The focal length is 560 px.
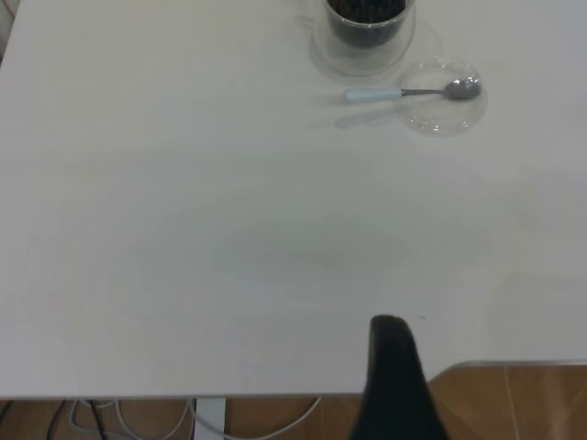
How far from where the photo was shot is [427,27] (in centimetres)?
59.8

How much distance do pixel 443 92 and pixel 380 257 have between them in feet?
0.622

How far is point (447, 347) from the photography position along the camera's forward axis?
0.455 meters

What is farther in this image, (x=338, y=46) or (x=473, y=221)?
(x=338, y=46)

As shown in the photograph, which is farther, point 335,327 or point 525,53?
point 525,53

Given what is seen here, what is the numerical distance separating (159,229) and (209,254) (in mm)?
52

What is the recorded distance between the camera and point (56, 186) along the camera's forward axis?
521 millimetres

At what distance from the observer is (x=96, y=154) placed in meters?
0.536

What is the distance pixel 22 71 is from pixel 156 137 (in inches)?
6.55

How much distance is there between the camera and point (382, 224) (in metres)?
0.502

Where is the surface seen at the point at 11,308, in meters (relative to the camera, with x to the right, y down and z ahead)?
(-0.240, 0.068, 0.472)

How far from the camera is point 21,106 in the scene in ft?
1.836

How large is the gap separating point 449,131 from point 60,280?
379 millimetres

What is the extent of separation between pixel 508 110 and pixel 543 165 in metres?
0.067

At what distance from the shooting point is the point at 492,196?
51.2cm

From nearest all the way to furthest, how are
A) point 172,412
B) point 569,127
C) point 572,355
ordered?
1. point 572,355
2. point 569,127
3. point 172,412

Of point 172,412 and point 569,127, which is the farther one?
point 172,412

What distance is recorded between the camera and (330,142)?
0.540m

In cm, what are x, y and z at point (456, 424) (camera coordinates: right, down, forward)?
(33.4, 42.4, 121.0)

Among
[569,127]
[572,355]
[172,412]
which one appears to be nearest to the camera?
[572,355]

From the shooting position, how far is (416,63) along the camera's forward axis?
1.898 feet

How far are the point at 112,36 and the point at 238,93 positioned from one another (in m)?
0.156

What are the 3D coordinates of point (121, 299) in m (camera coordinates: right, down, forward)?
(-0.150, 0.061, 0.474)
